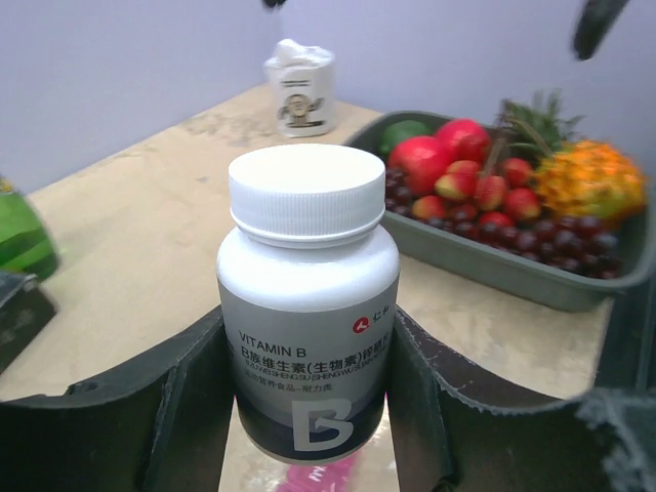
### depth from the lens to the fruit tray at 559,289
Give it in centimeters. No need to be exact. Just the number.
37

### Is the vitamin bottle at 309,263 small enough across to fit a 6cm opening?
yes

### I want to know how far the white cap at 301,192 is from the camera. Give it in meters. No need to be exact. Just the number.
0.08

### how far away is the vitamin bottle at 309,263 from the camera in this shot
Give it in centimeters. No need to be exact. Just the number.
9

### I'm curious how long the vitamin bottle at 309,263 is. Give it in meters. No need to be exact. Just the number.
0.09

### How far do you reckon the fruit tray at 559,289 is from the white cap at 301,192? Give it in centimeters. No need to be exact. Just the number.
36

